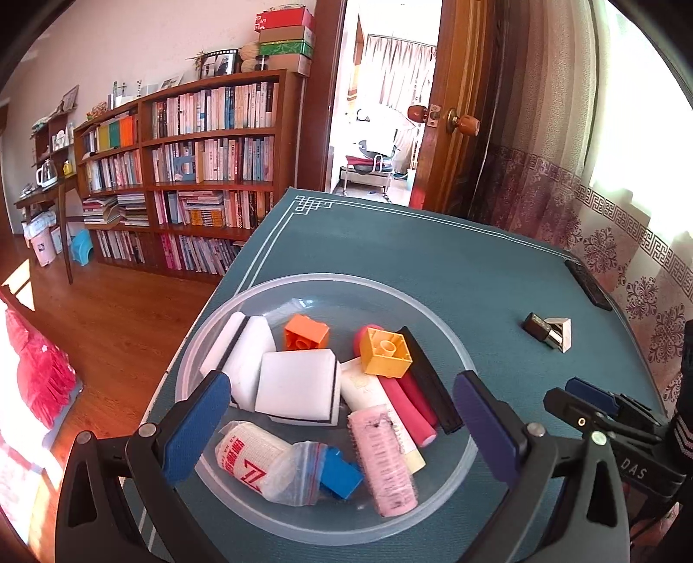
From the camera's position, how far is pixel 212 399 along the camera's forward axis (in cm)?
9.0

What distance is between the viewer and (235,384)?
0.504 feet

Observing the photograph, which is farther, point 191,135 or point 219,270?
point 219,270

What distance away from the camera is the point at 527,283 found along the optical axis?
0.364 m

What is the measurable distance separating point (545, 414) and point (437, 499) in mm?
166

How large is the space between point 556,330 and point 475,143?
2.673ft

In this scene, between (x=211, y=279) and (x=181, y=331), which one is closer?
(x=181, y=331)

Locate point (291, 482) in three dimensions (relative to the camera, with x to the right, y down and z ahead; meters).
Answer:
(-0.027, 0.100, 0.116)

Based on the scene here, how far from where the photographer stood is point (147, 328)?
106.0 centimetres

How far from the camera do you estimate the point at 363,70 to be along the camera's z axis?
9.902 ft

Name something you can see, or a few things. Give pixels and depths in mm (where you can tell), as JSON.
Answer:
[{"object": "pink hair roller", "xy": [386, 461], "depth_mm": 127}, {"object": "clear plastic bowl", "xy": [455, 347]}, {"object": "black comb", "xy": [429, 381], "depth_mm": 180}]

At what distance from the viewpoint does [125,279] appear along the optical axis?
4.256ft

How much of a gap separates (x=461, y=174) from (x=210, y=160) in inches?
42.15

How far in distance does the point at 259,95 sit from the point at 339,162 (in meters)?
2.093

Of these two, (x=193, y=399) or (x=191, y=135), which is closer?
(x=193, y=399)

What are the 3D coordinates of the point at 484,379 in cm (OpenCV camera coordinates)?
(13.6, 7.9, 21.9)

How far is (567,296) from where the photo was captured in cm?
35.2

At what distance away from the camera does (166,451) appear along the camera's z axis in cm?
5.4
